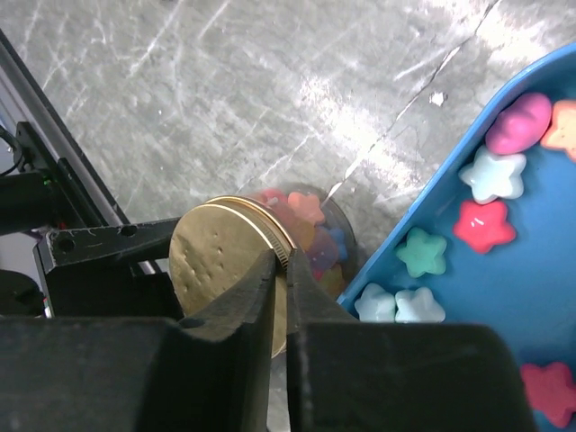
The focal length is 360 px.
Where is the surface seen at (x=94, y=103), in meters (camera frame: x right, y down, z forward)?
(-0.189, -0.104, 0.332)

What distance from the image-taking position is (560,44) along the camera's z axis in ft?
0.435

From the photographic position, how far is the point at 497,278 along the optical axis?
0.511 feet

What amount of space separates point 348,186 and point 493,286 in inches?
3.36

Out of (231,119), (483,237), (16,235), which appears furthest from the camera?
(16,235)

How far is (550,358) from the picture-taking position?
151 millimetres

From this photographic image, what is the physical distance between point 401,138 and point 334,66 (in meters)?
0.053

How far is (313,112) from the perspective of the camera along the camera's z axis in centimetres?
19.9

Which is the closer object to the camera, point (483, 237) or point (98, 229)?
point (483, 237)

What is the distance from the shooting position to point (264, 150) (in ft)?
0.738

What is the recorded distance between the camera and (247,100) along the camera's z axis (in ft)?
0.736

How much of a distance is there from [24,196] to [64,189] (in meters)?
0.036

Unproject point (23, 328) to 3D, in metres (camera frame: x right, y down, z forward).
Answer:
(-0.025, 0.011, 0.033)

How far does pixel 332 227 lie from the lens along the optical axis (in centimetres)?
18.7

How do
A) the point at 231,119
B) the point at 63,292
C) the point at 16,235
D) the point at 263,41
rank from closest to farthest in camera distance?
the point at 63,292
the point at 263,41
the point at 231,119
the point at 16,235

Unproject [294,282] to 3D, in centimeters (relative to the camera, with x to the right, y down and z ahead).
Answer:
(0.0, 2.0, 10.5)

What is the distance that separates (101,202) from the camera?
369 mm

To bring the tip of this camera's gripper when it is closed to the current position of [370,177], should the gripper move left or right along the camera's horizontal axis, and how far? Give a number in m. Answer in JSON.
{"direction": "right", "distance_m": 0.045}

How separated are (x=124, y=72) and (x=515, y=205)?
30.0 centimetres

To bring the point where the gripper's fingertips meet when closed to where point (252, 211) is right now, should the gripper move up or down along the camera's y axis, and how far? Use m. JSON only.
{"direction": "up", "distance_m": 0.019}

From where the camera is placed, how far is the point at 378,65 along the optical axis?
173mm

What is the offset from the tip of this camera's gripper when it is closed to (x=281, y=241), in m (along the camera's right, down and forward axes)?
(0.000, -0.007, 0.003)

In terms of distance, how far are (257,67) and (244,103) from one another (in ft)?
0.079

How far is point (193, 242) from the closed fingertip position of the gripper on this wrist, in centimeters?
5.4

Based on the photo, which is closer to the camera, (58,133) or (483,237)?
(483,237)

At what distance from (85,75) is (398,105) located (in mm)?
306

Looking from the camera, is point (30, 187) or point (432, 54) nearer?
point (432, 54)
